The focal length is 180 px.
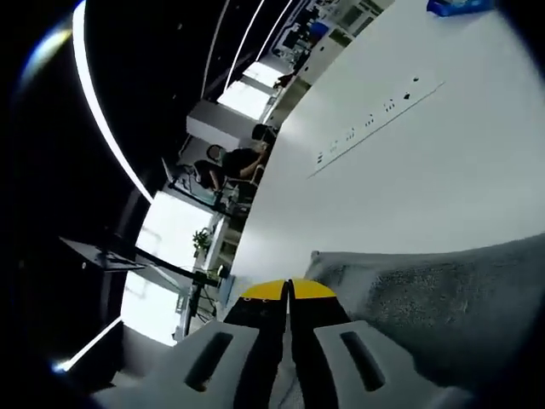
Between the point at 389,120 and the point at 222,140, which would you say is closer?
the point at 389,120

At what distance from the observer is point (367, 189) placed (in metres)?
0.189

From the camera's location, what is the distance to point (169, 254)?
3653mm

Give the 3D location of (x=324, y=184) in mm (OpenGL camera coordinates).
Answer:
(67, 23, -288)

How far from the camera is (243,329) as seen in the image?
5.4cm

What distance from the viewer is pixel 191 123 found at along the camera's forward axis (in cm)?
382.6

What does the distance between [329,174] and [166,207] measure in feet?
15.851

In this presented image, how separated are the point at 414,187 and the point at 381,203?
1.58 inches

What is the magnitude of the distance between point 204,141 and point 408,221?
5412 millimetres

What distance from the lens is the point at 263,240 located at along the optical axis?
446mm

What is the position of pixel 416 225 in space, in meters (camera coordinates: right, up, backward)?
(0.108, -0.021, -0.115)

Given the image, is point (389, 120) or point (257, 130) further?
point (257, 130)

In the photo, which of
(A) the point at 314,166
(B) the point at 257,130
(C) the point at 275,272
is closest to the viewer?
(C) the point at 275,272

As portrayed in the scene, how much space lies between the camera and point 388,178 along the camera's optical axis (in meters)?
0.163

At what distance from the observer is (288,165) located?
520mm

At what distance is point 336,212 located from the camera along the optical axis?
226 mm

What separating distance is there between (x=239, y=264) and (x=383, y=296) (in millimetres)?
526

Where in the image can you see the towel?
[443,298]
